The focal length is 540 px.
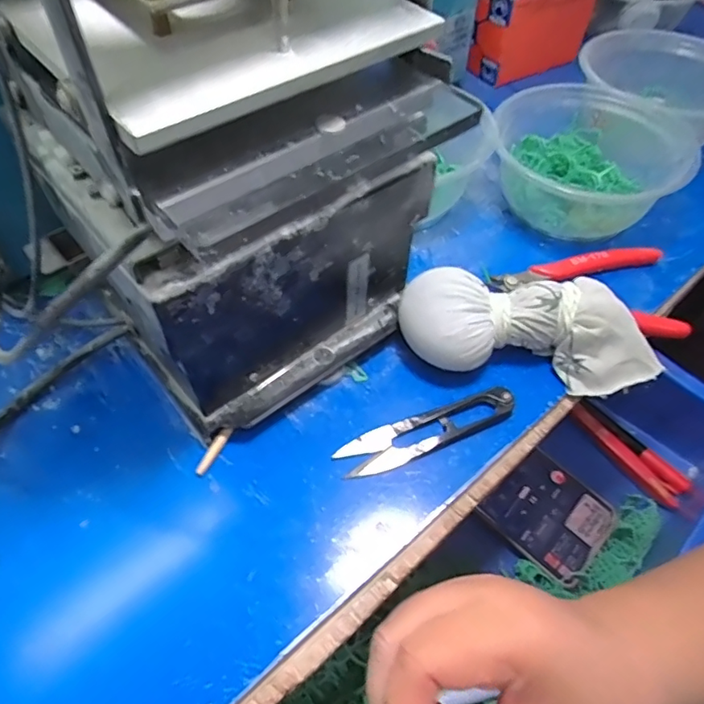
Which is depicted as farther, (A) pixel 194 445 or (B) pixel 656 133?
(B) pixel 656 133

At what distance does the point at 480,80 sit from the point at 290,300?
0.40m

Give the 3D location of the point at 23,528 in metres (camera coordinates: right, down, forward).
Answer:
(-0.162, 0.087, 0.268)

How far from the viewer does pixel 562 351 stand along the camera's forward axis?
31.3 cm

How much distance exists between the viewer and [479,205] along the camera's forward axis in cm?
41.8

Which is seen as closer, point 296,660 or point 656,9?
point 296,660

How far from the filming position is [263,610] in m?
0.24

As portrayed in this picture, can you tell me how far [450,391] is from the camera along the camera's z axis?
31.8 cm

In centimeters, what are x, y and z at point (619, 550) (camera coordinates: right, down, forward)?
(19.9, 14.8, 40.3)

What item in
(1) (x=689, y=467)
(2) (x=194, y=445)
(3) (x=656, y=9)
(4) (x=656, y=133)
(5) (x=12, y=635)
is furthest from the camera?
(3) (x=656, y=9)

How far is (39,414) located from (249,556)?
14.7 centimetres

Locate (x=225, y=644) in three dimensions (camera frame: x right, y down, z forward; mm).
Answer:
(-55, 128, 237)

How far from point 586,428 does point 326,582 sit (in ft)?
0.95

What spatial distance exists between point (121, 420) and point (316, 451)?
0.11 metres

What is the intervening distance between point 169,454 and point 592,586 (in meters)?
0.31

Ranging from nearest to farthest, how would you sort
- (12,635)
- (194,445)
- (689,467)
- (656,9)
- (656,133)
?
(12,635), (194,445), (656,133), (689,467), (656,9)

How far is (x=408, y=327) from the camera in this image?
31.0cm

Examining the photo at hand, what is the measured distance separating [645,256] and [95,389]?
0.37 meters

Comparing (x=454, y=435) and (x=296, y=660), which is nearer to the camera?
(x=296, y=660)

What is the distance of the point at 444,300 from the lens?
297 millimetres

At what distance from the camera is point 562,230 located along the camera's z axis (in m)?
0.39

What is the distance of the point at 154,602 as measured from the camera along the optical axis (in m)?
0.25

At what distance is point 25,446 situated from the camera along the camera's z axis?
293 millimetres
